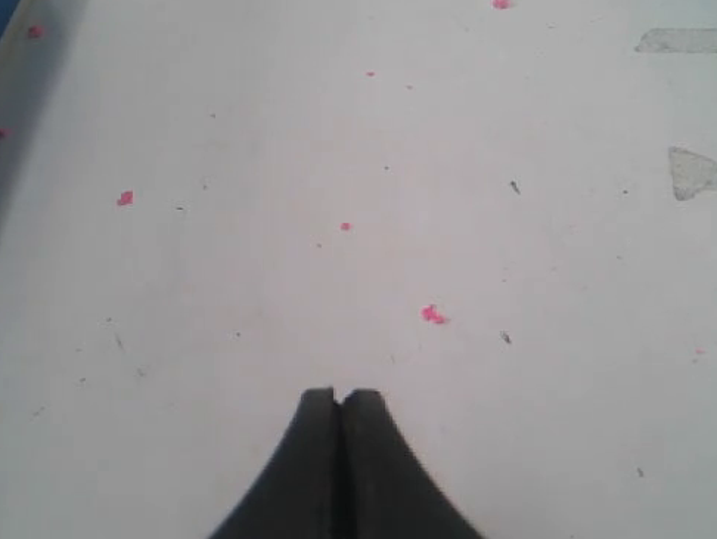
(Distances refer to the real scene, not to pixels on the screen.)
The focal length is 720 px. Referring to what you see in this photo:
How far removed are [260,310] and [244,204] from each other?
55 mm

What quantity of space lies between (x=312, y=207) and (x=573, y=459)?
13.5 centimetres

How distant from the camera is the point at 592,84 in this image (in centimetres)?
33.6

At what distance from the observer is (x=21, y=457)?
0.225 meters

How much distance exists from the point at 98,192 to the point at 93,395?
0.322 ft

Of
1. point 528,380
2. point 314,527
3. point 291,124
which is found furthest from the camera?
point 291,124

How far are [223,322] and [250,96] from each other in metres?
0.131

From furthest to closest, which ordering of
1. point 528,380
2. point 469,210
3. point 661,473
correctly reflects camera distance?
point 469,210, point 528,380, point 661,473

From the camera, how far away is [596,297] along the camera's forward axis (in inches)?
10.23

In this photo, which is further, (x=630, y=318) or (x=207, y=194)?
(x=207, y=194)

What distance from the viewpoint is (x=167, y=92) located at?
1.124 feet

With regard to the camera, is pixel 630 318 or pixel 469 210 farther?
pixel 469 210

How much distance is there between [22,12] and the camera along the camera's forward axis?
38.3 centimetres

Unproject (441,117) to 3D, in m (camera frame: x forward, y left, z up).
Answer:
(0.325, -0.037, 0.068)

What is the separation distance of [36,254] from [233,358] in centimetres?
9.5

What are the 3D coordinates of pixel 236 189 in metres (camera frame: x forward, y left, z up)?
(0.298, 0.051, 0.033)

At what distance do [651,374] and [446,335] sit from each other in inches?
2.59

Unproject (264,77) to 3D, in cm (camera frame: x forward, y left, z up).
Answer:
(34.8, 4.5, 9.3)

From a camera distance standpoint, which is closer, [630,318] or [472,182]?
[630,318]

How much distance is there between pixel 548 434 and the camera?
22.6 cm

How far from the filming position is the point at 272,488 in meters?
0.086

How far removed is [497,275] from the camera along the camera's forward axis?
0.267m

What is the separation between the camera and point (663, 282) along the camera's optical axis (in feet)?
0.865
